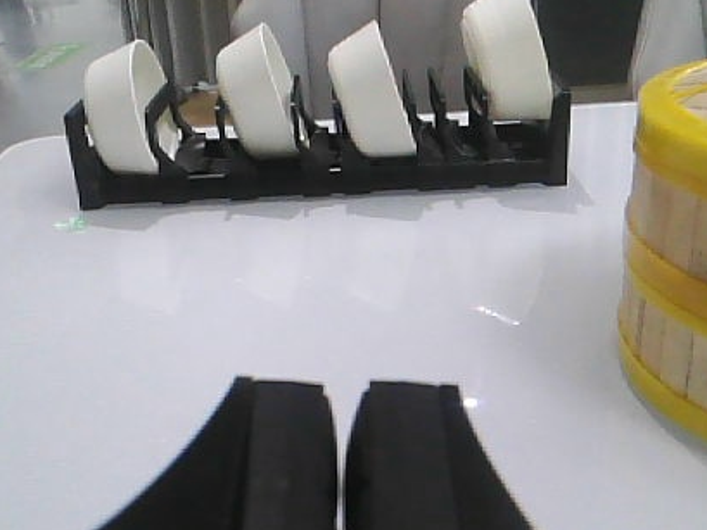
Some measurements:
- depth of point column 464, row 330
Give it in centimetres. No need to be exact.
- around 49 centimetres
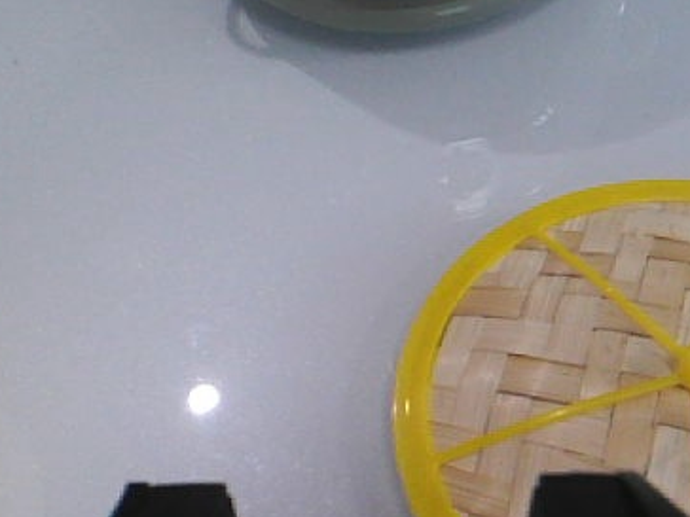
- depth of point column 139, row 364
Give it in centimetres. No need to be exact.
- around 42 centimetres
